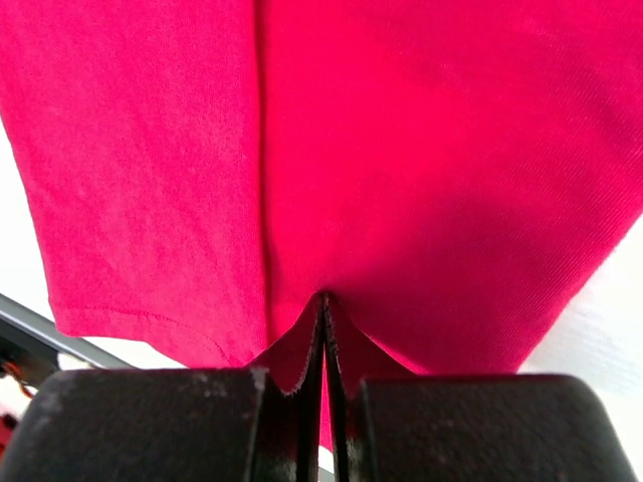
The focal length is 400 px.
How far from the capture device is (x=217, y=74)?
0.12m

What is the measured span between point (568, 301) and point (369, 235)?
0.06m

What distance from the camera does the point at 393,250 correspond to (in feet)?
0.42

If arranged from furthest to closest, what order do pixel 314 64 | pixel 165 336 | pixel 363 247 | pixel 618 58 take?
1. pixel 165 336
2. pixel 363 247
3. pixel 314 64
4. pixel 618 58

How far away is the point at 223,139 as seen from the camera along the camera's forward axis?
0.13 meters

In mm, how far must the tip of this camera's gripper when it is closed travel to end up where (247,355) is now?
55

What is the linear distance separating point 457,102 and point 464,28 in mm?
17

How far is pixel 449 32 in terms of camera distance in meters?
0.09

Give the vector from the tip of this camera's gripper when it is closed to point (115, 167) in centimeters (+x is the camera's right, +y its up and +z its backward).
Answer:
(-8.6, 5.1, -1.0)

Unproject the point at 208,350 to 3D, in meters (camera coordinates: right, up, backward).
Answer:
(-0.060, -0.051, -0.194)

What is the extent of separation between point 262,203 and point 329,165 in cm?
3.0

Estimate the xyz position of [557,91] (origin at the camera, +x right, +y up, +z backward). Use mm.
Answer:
(55, 37, -94)

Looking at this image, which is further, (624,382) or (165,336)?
(165,336)

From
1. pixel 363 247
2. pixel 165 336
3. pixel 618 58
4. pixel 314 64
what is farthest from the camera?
pixel 165 336

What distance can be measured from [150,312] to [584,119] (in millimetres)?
202

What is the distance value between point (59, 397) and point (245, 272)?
123 mm

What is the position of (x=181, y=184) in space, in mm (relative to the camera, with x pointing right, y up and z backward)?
(-56, 24, -150)

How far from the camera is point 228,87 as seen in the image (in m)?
0.12

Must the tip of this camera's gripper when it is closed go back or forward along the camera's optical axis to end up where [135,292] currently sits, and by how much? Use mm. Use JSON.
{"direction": "forward", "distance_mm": 51}

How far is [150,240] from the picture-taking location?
17.3 centimetres

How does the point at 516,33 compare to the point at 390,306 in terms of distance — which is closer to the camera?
the point at 516,33

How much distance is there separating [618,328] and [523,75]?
73 millimetres

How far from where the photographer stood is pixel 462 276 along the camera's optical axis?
0.401 ft

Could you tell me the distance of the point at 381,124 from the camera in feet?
0.36

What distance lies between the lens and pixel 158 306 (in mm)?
200

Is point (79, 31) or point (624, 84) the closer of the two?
point (624, 84)

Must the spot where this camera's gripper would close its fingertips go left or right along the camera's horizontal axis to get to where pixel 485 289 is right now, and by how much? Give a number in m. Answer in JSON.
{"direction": "right", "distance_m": 0.049}
